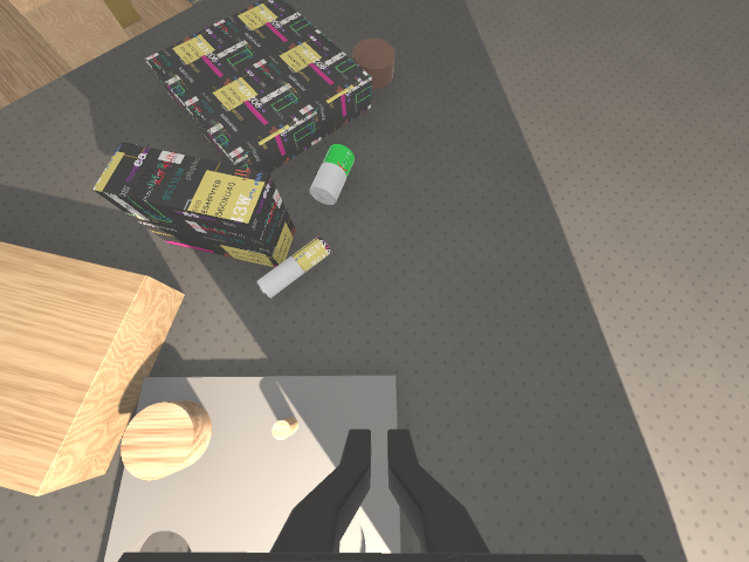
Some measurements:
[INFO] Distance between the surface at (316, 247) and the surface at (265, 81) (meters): 0.174
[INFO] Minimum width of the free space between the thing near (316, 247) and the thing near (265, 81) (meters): 0.090
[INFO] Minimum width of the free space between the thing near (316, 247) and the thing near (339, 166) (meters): 0.037
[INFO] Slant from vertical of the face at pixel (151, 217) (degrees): 0
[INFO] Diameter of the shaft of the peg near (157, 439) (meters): 0.045
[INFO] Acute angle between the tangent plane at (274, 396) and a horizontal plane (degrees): 0
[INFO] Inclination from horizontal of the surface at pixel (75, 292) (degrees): 0
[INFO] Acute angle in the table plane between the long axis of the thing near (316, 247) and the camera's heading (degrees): 47
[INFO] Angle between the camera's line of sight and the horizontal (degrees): 71
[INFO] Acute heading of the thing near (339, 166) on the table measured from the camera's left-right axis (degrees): 71
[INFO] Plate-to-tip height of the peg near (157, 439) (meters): 0.025
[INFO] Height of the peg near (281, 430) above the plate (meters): 0.024
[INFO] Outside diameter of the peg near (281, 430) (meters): 0.012
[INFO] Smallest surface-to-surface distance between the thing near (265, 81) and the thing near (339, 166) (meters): 0.026
